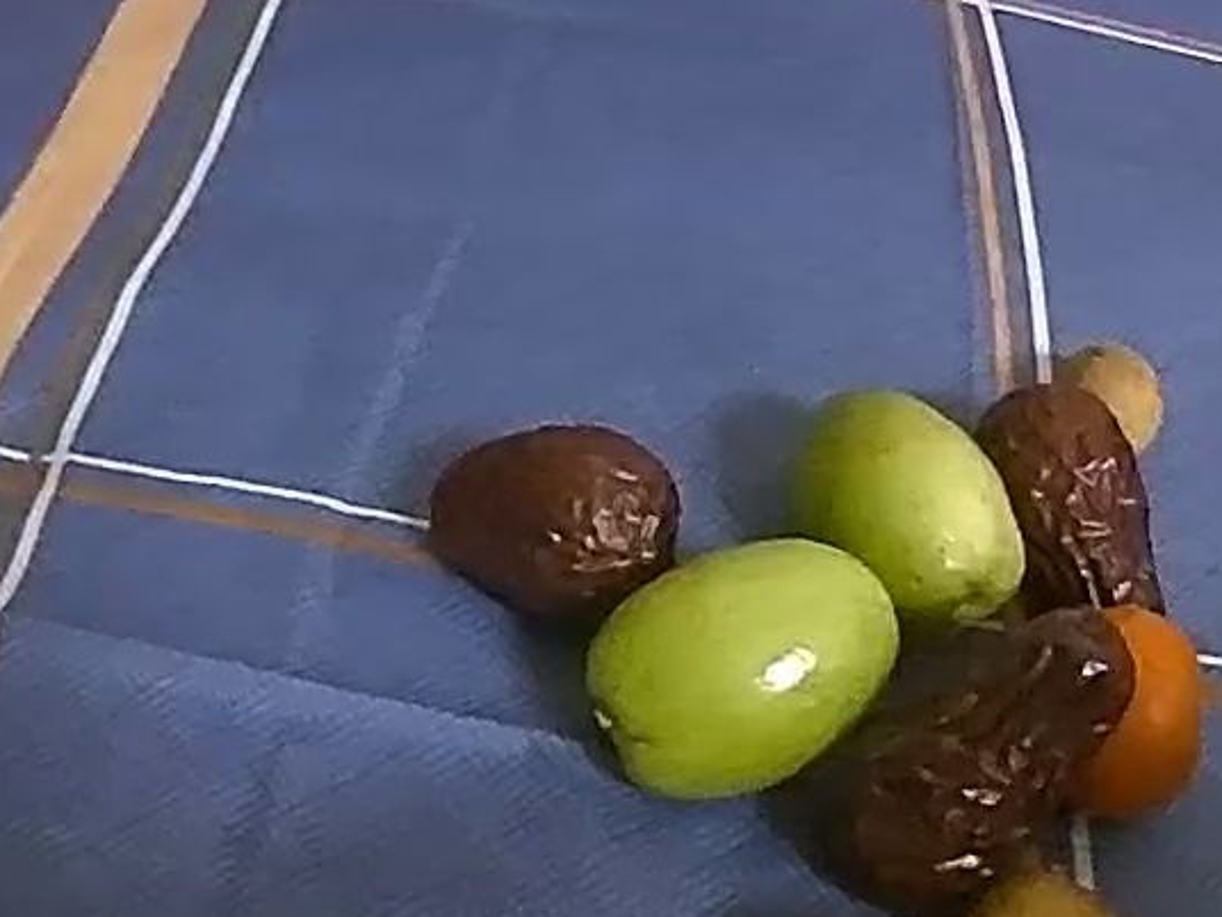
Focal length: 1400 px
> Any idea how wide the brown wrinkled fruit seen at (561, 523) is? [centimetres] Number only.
4.3
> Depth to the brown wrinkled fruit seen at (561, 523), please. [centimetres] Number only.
23.2
